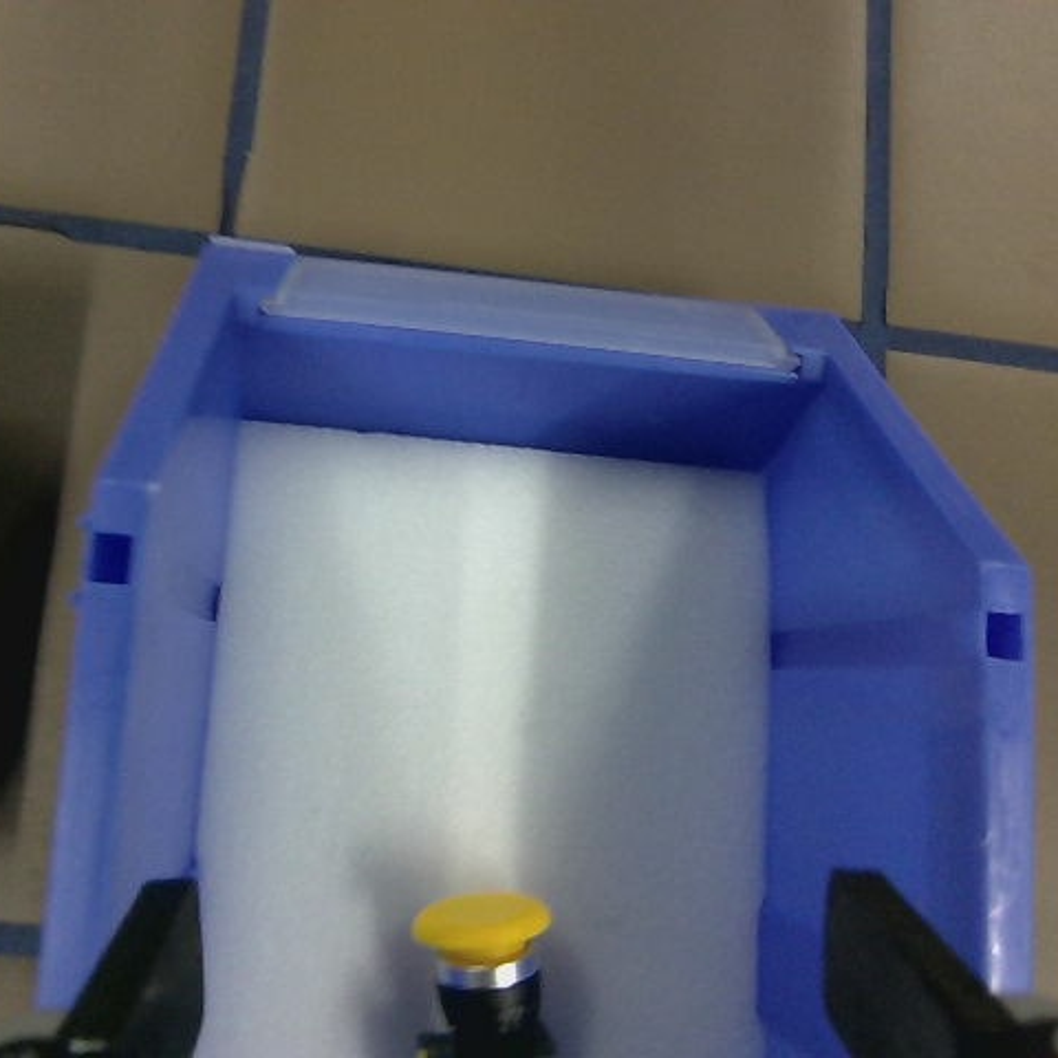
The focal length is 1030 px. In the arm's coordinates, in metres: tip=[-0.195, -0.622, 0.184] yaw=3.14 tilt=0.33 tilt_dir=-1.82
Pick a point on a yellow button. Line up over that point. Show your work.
Yellow button: pixel (483, 926)
Going straight down, the gripper lands at: (433, 826)
Gap right in the picture ≈ 0.011 m
Gap up in the picture ≈ -0.025 m
Picture right, in the arm's axes = (cos(yaw), sin(yaw)) = (cos(3.14), sin(3.14)) = (-1.000, 0.002)
Picture up, in the arm's axes = (-sin(yaw), cos(yaw)) = (-0.002, -1.000)
Move = gap right × picture right + gap up × picture up = 0.011 × (-1.000, 0.002) + (-0.025) × (-0.002, -1.000) = (-0.011, 0.025) m
Goal = tip + move = (-0.195, -0.622) + (-0.011, 0.025) = (-0.206, -0.597) m
Length of the move = √((-0.011)² + 0.025²) = 0.027 m
Already lined up (within 0.02 m)? 0.027 ≥ 0.02, so no
